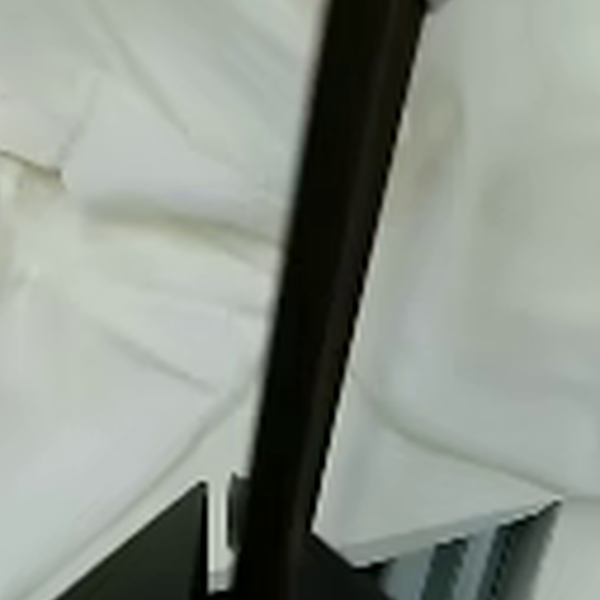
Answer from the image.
**Please report the distance between the lens and the spot at pixel (224, 177). (Unit: meters) Leave out the unit.**
0.291

**How far apart, point to point, are the spot at pixel (224, 177) and the spot at pixel (592, 219)? (Unit: meters) Leave out the unit.**
0.102

**Estimate the real-world distance between the spot at pixel (517, 484) and the spot at pixel (49, 351). (Unit: meters) Leave out the unit.**
0.130

**What's the depth to the spot at pixel (125, 25)? (Unit: meters) Leave out the unit.**
0.281

**What distance separates the spot at pixel (592, 219) from the camera? (Unit: meters) Leave out the unit.**
0.318

**What is the distance between the spot at pixel (385, 507) and the spot at pixel (158, 63), measured point to point? (Unit: meters) Leave out the unit.**
0.132

